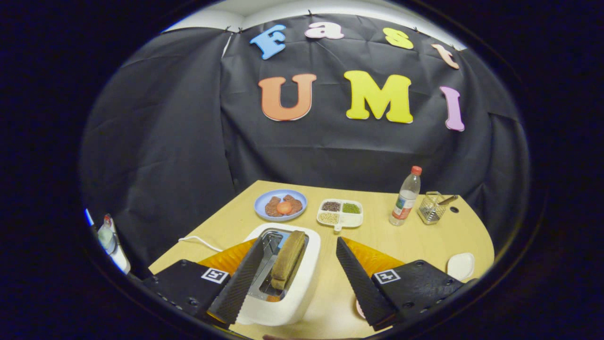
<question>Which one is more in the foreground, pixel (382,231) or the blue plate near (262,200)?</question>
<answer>pixel (382,231)</answer>
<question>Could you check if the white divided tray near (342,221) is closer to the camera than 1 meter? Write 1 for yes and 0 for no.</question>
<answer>1</answer>
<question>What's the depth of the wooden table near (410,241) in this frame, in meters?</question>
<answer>0.347 meters</answer>
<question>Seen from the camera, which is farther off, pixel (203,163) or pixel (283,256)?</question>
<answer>pixel (203,163)</answer>
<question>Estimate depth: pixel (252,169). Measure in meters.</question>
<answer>0.897 meters</answer>
